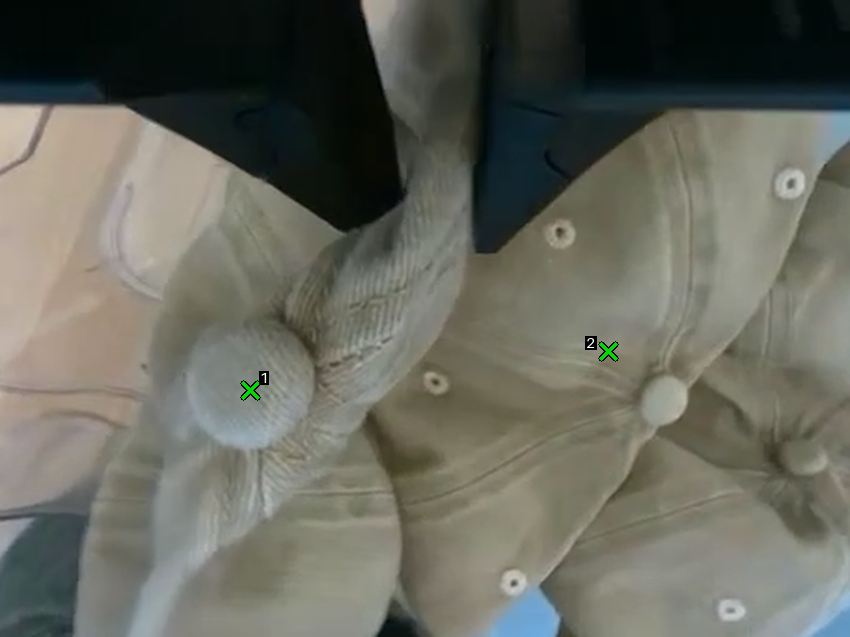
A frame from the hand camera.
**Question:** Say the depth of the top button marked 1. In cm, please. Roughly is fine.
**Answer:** Roughly 9 centimeters

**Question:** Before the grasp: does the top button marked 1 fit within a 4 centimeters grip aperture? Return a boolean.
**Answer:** True

